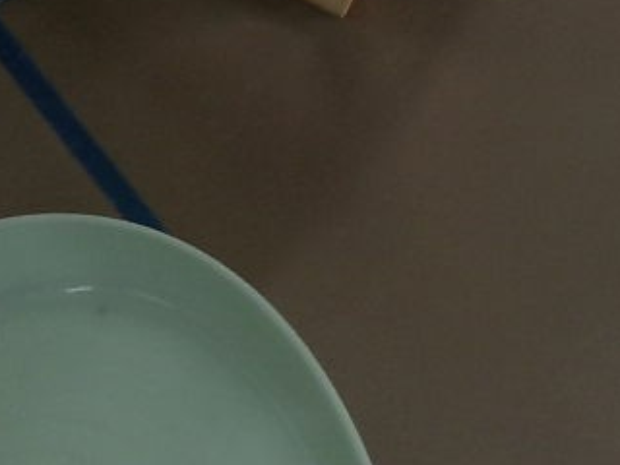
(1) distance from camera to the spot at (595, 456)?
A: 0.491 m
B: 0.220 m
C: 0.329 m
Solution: C: 0.329 m
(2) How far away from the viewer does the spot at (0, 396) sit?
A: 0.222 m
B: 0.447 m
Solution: A: 0.222 m
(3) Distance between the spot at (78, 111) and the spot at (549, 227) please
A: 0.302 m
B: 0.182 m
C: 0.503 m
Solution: B: 0.182 m
